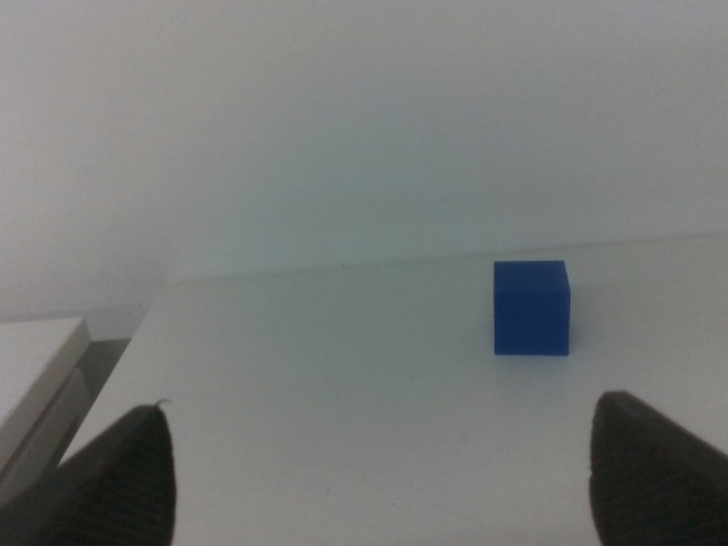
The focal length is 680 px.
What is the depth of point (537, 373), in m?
0.47
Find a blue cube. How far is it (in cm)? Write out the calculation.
Pixel: (530, 307)
Edge pixels: (531, 261), (531, 355)
Apparent span = 355 - 261 = 94 px
True span ≈ 7.0 cm
Distance from the camera = focal length × true span / apparent span = 680 × 7.0 / 94 = 50.6 cm
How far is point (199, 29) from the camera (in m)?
0.58
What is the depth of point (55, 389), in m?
0.55
